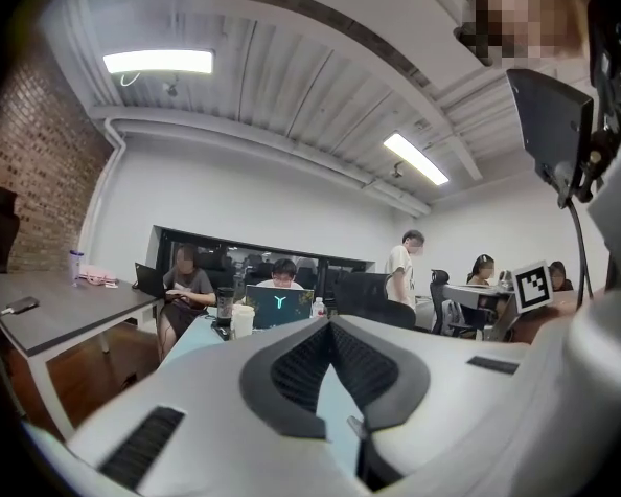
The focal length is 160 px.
**Question:** Which of point column 442, row 242 or point column 413, row 195 is the shorter distance from the camera?
**Answer:** Point column 442, row 242, by the look of it.

**Question:** Which one is more in the foreground, point column 336, row 272 or point column 391, row 246?
**Answer:** That's point column 336, row 272.

**Question:** Which is further off, the laptop @ column 279, row 303 or point column 393, row 138?
**Answer:** Point column 393, row 138.

